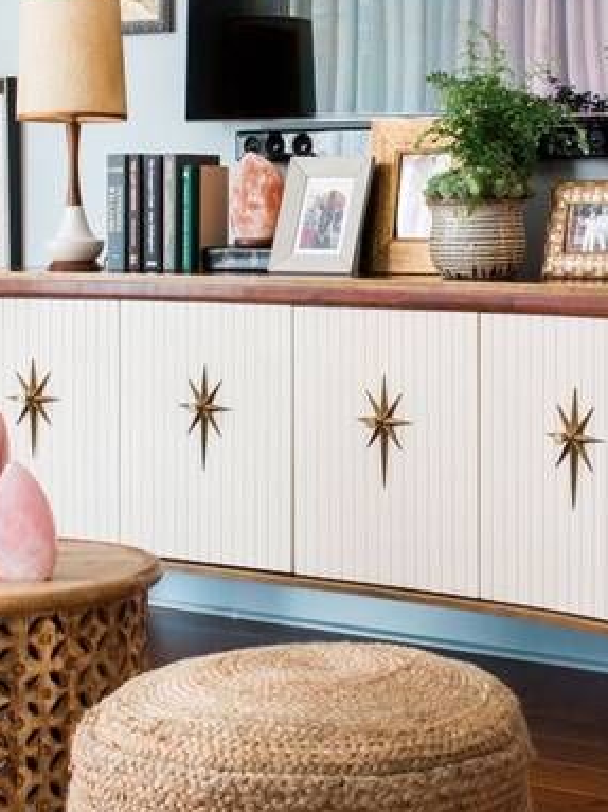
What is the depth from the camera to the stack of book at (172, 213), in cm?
384.6
